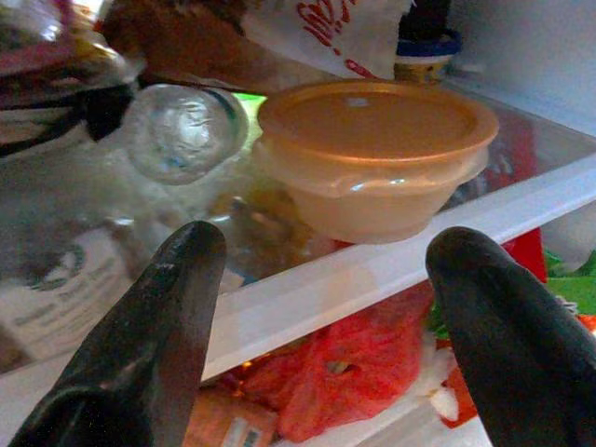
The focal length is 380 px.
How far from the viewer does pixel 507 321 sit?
0.068 m

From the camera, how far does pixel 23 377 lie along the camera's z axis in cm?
12.5

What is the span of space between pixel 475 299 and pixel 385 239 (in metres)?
0.110

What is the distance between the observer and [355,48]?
304mm

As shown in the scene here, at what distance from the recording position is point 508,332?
67 millimetres

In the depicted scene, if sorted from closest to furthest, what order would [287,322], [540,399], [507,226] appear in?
1. [540,399]
2. [287,322]
3. [507,226]

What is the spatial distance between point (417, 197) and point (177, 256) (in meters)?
0.117

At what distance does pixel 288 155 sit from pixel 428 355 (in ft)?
0.724

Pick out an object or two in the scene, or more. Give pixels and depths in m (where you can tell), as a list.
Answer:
- tan lidded bowl (372,154): 0.157 m
- clear bottle (182,130)

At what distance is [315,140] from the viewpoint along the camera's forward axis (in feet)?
0.549

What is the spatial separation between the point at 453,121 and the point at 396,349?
0.172 m

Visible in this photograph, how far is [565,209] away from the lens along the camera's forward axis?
0.799 ft

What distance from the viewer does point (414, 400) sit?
0.305 meters

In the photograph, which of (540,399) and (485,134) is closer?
(540,399)

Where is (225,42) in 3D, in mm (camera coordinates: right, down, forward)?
(-56, -130, 271)

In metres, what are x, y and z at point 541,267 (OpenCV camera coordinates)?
(0.186, 0.035, 0.297)

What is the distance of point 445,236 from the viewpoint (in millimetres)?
99

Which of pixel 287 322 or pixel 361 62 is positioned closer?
pixel 287 322
